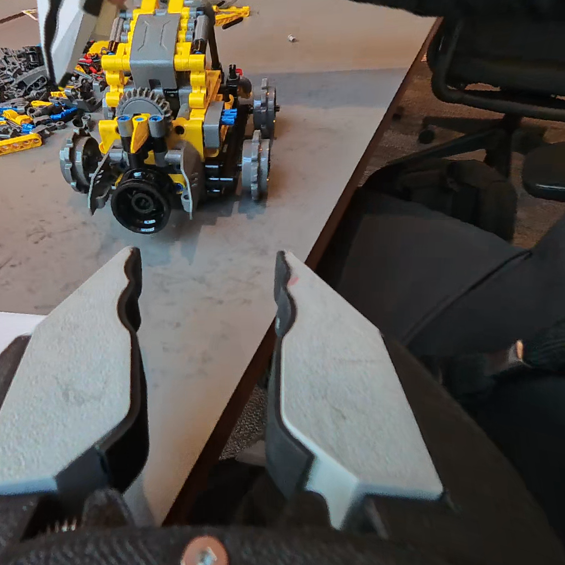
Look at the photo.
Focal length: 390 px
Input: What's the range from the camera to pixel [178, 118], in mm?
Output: around 203 mm
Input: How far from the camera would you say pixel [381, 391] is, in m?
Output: around 0.083 m
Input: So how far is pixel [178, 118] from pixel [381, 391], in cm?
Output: around 17.9 cm
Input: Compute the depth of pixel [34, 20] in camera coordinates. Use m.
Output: around 0.532 m
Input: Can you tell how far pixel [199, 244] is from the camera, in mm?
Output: around 219 mm
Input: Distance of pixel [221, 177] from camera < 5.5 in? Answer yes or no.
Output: no
